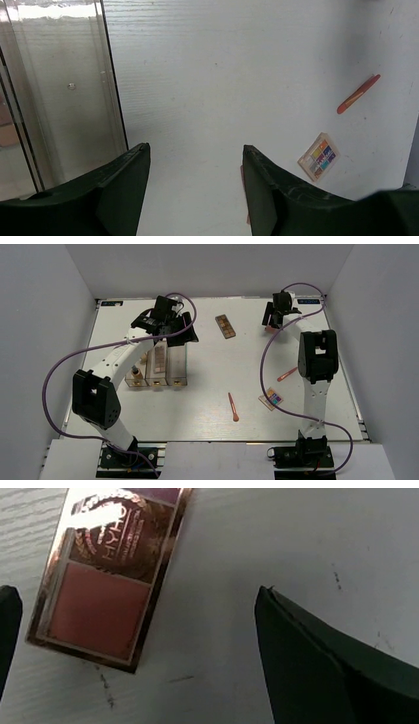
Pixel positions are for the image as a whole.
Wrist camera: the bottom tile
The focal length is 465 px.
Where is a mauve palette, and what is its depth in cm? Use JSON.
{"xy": [122, 543], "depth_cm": 18.4}
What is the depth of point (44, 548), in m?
0.189
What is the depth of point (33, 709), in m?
0.194
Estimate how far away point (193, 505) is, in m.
0.187
